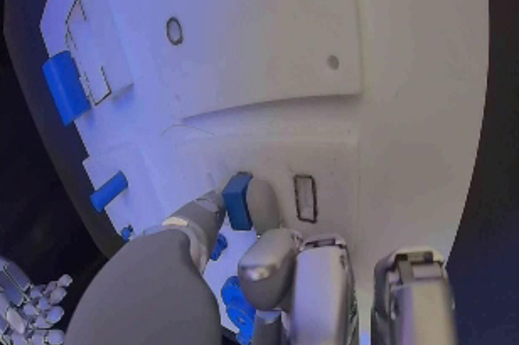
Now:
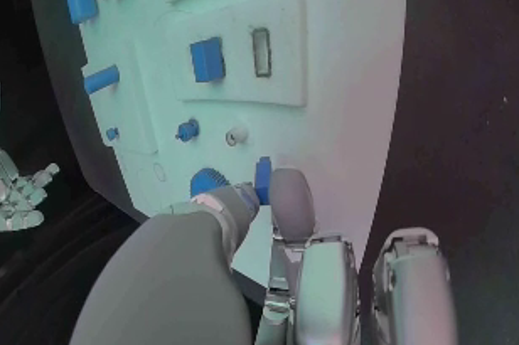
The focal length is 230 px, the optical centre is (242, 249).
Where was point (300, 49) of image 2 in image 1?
[351, 200]
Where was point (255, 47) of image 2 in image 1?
[297, 192]
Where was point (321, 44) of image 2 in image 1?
[373, 193]
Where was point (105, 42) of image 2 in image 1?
[104, 140]
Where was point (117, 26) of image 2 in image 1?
[116, 127]
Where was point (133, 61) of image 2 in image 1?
[142, 169]
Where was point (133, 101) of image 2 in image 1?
[148, 209]
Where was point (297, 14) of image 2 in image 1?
[349, 164]
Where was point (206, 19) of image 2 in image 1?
[230, 148]
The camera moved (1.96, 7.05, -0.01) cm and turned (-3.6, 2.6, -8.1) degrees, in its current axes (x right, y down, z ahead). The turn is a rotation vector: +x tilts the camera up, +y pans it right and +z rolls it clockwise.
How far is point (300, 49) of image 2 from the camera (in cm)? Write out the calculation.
Match in image 1: (351, 200)
Lens distortion: too large to triangulate
Depth ≈ 10.7 cm
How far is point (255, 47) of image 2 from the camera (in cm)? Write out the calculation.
Match in image 1: (297, 192)
Lens distortion: too large to triangulate
Depth ≈ 11.9 cm
